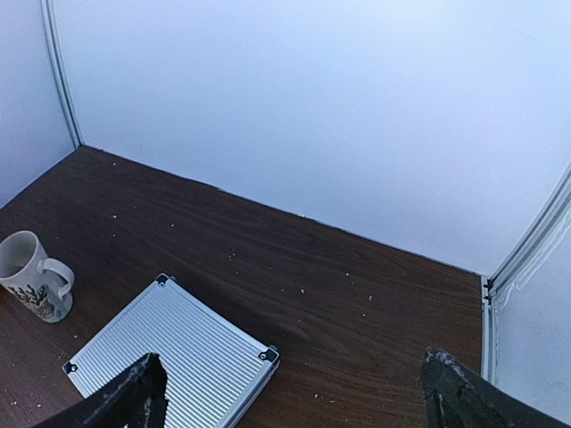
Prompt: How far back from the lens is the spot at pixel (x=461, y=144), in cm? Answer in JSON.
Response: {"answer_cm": 40.5}

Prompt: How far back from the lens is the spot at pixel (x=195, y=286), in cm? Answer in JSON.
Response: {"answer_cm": 46.4}

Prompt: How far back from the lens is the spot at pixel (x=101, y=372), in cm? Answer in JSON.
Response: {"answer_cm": 28.2}

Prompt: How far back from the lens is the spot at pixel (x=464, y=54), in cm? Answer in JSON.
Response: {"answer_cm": 32.7}

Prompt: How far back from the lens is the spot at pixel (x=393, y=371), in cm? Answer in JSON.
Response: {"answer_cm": 37.9}

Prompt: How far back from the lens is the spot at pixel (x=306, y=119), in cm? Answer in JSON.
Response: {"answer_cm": 48.5}

